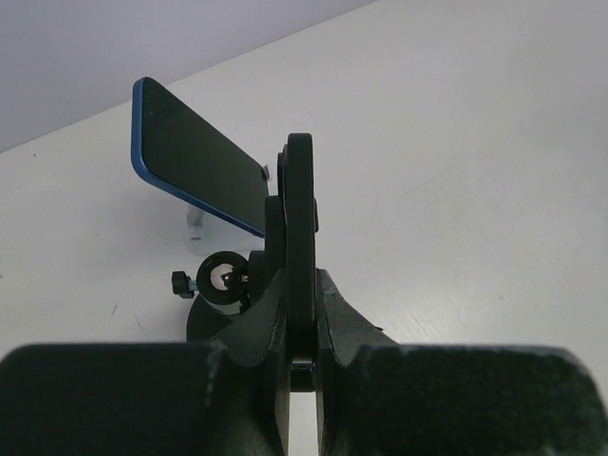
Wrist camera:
farther from lens, pixel (x=566, y=48) or the black phone stand seen at (x=274, y=238) = pixel (x=566, y=48)
lens-to-pixel (x=63, y=176) distance (centimetres) = 38
pixel (x=117, y=432) camera depth (centimetres) = 3
